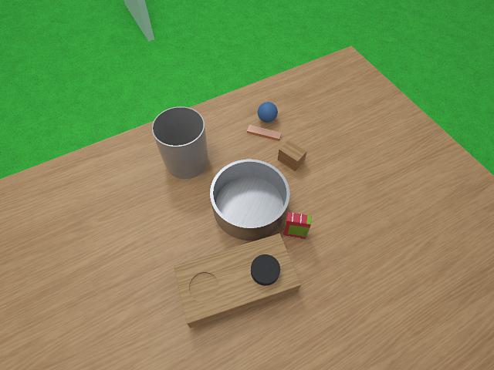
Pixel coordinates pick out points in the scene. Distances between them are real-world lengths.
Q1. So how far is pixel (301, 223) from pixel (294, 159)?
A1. 0.136 m

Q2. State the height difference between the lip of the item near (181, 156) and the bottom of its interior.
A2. 0.095 m

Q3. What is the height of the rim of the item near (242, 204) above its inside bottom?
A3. 0.046 m

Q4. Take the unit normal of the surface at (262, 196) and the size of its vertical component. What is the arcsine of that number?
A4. 90°

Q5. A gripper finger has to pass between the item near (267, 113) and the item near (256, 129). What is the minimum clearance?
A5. 0.013 m

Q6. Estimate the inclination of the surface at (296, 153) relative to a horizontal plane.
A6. 1°

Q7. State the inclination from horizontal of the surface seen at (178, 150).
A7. 90°

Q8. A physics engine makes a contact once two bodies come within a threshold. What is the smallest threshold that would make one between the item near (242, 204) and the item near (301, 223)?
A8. 0.006 m

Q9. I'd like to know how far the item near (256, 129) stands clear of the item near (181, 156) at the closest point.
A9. 0.091 m

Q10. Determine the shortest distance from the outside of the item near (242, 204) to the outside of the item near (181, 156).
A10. 0.045 m

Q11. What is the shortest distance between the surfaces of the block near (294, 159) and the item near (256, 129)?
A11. 0.026 m

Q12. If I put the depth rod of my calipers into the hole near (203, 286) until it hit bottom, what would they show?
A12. 0.004 m

